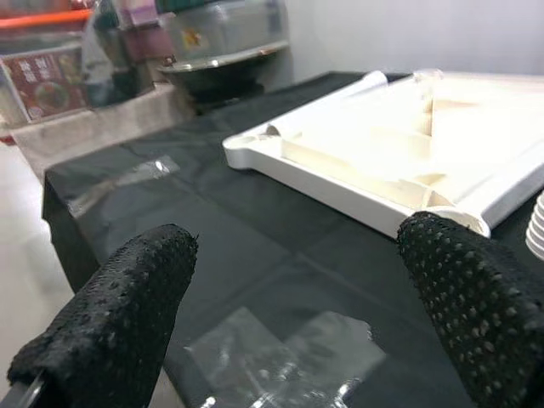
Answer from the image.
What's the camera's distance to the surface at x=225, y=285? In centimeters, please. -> About 29.7 cm
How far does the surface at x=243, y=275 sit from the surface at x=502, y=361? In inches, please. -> About 10.1 in
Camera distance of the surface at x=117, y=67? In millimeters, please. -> About 1121 mm
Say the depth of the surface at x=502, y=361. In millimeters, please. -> About 61 mm
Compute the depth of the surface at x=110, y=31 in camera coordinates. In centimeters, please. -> About 109.8 cm
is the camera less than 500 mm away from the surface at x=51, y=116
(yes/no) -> No
